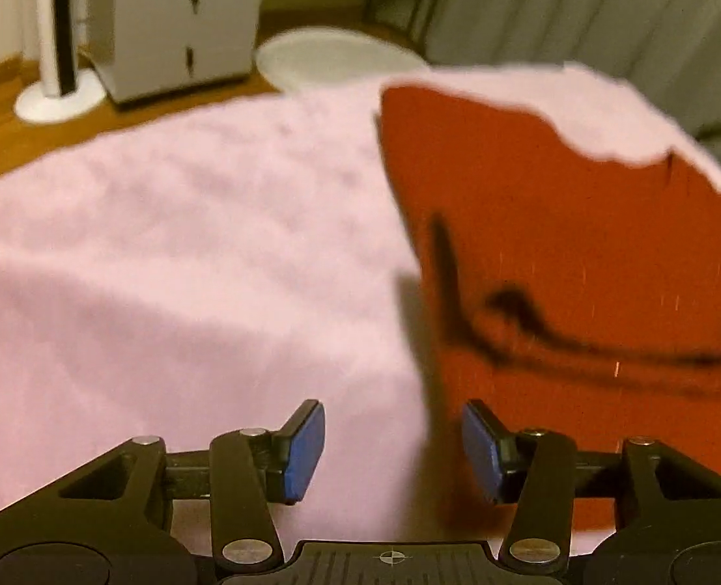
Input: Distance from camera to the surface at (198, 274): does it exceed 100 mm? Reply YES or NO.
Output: YES
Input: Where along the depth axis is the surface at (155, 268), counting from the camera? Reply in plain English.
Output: The surface at (155, 268) lies at roughly 228 mm from the camera.
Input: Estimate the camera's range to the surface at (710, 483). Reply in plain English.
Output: The surface at (710, 483) appears at a camera distance of 68 mm.
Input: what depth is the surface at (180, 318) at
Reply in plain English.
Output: The z-distance from the camera to the surface at (180, 318) is 209 mm.
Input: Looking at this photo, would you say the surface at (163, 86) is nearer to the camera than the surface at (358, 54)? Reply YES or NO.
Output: YES
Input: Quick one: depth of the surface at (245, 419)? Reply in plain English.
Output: The depth of the surface at (245, 419) is 191 mm.
